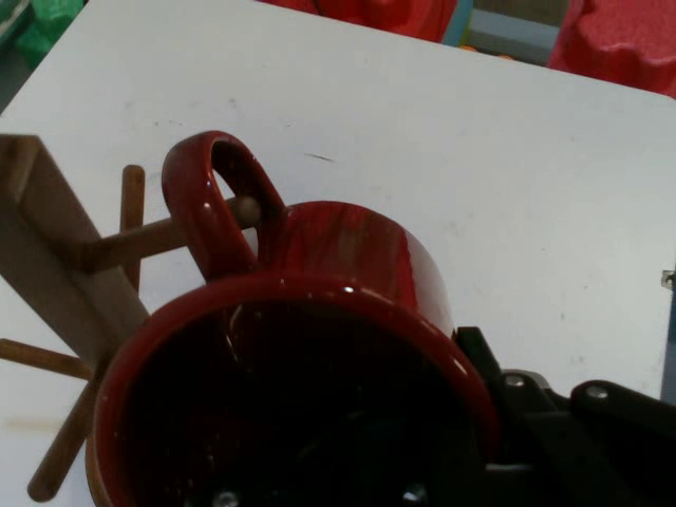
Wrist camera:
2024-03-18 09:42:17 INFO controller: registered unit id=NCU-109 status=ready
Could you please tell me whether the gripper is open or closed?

It is hard to tell, because the mug hides much of the gripper.

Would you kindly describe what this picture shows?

A glossy red mug hangs by its handle from a wooden rack on a white table, with a black gripper at the mug's rim.

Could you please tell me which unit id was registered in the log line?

NCU-109

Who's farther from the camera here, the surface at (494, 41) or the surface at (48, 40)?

surface at (494, 41)

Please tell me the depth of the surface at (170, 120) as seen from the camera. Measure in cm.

59.0

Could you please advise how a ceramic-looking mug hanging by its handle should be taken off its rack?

Gently, sliding the handle off the peg

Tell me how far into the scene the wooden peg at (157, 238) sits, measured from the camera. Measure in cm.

19.2

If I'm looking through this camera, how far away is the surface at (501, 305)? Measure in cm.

49.5

